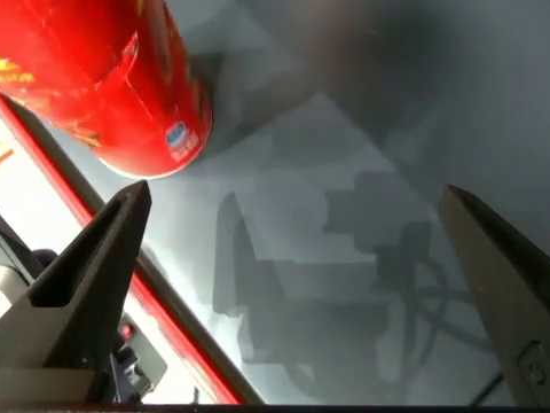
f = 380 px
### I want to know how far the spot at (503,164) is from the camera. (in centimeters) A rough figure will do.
23

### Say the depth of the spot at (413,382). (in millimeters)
207

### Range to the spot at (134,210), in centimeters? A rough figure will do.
11

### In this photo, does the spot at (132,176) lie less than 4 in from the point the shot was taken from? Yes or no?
no

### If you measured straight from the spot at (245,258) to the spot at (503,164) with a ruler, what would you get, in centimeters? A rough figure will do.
17

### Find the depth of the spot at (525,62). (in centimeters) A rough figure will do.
24

